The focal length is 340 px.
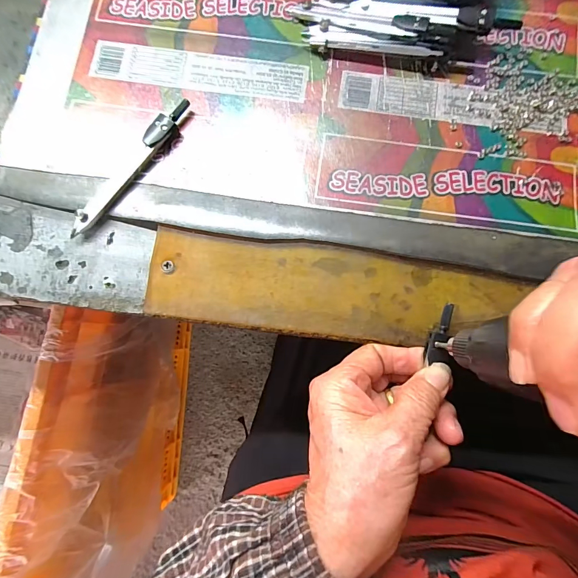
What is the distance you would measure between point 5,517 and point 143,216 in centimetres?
31.1

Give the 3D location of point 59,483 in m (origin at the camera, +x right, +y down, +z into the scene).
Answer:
(-0.238, 0.202, 0.356)

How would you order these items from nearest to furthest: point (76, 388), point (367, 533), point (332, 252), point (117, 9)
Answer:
point (367, 533) < point (332, 252) < point (117, 9) < point (76, 388)

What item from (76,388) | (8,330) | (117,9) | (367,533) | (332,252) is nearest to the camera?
(367,533)

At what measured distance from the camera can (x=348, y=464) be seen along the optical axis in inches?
6.39

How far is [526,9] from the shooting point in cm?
24.6

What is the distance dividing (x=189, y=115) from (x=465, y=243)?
20.6cm

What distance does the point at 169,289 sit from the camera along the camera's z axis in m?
0.22

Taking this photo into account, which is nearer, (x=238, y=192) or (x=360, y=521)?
(x=360, y=521)

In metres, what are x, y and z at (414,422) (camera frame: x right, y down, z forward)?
(0.063, 0.067, 0.172)

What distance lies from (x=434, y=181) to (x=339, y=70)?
104mm

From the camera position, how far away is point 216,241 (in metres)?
0.22

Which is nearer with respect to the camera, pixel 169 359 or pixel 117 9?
pixel 117 9

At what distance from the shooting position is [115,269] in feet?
0.74

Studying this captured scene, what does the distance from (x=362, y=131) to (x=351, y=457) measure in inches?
7.95

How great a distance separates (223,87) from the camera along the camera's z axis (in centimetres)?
24.1

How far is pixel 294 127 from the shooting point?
236mm

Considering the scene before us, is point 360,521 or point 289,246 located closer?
point 360,521

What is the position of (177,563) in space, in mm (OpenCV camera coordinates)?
(-64, 158, 198)

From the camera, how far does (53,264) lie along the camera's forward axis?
0.740 feet

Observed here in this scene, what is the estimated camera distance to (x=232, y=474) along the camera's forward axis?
0.36 meters

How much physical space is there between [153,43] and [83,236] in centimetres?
14.9

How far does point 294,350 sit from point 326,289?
0.664ft
